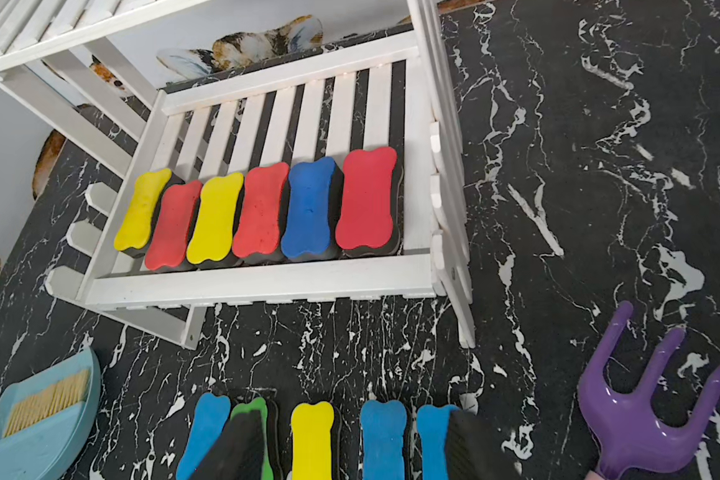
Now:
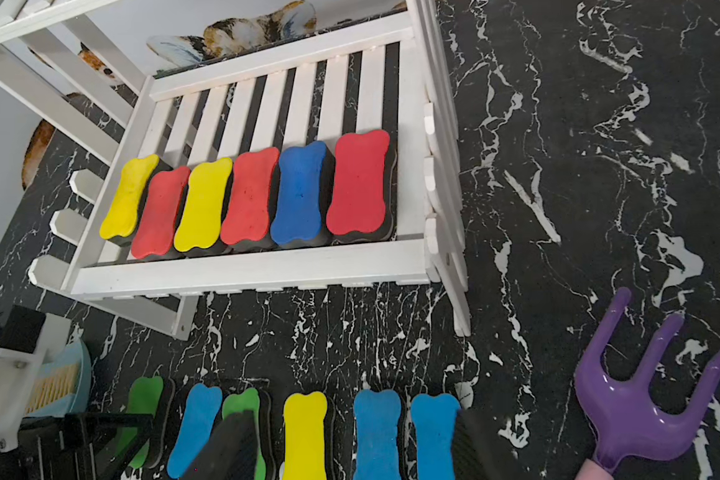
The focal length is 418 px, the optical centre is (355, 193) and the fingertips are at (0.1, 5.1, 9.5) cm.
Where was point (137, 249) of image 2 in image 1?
[150, 261]
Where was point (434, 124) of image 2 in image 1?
[440, 142]
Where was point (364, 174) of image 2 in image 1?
[371, 190]
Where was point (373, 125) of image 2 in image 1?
[380, 142]
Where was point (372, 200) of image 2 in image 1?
[379, 216]
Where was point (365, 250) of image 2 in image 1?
[373, 264]
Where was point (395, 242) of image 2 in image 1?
[401, 257]
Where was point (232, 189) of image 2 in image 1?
[243, 204]
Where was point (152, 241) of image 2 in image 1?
[164, 253]
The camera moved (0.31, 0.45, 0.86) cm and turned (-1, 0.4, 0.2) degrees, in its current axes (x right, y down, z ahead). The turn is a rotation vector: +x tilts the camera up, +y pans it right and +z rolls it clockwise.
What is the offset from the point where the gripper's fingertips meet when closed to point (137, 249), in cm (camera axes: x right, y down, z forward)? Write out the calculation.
Match in image 1: (150, 261)
Lens distortion: small
Without the rotation = (150, 261) rotated by (1, -0.4, -0.2) degrees = (147, 254)
Disparity in x = 147 - 137 = 10 px
Pixels from centre = 147 - 355 = -208 px
Depth = (focal length × move right - pixels from centre × move ahead) / disparity = (418 × 0.31 - (-208) × 0.86) / 10 = (129.58 - (-178.88)) / 10 = 308.46 / 10 = 30.8 cm
Right of the camera ≈ -16.0 cm
Down from the camera ≈ 3.8 cm
From the fingertips = (right, down, depth) - fingertips = (-16.0, 3.8, 30.8) - (0.1, 5.1, 9.5) = (-16.1, -1.3, 21.3) cm
Between the fingers? no
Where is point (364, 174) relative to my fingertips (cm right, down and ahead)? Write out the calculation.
Match in image 1: (371, 190)
Lens distortion: small
Without the rotation = (371, 190) rotated by (1, -0.4, -0.2) degrees = (368, 183)
Disparity in y = 183 - 174 = 9 px, too small to triangulate
Estimated depth ≈ 26.7 cm
Right of the camera = (x - centre x) × depth / focal length = (364 - 355) × 26.7 / 418 = 0.6 cm
Down from the camera = (y - centre y) × depth / focal length = (174 - 193) × 26.7 / 418 = -1.2 cm
From the fingertips = (right, down, depth) - fingertips = (0.6, -1.2, 26.7) - (0.1, 5.1, 9.5) = (0.5, -6.3, 17.2) cm
Between the fingers? no
